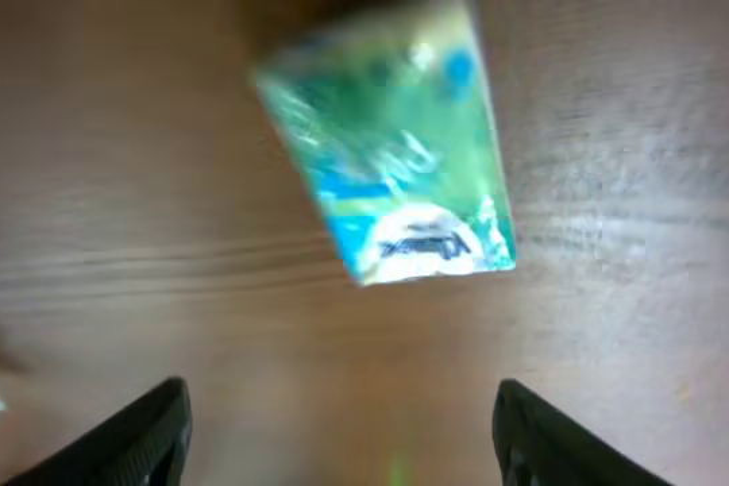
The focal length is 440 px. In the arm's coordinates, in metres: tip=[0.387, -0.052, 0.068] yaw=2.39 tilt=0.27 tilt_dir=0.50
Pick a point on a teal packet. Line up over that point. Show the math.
Teal packet: at (374, 92)
Spot straight below the gripper: (353, 258)
Gap right in the picture ≈ 0.003 m
Gap up in the picture ≈ 0.051 m
Picture right, in the arm's axes = (cos(yaw), sin(yaw)) = (cos(2.39), sin(2.39)) = (-0.731, 0.683)
Picture up, in the arm's axes = (-sin(yaw), cos(yaw)) = (-0.683, -0.731)
Move = gap right · picture right + gap up · picture up = 0.003 · (-0.731, 0.683) + 0.051 · (-0.683, -0.731) = (-0.037, -0.035) m
New position = tip + move = (0.387, -0.052) + (-0.037, -0.035) = (0.350, -0.087) m
Length of the move = √((-0.037)² + (-0.035)²) = 0.051 m
Lined up before moving (within 0.02 m)? 0.051 ≥ 0.02, so no
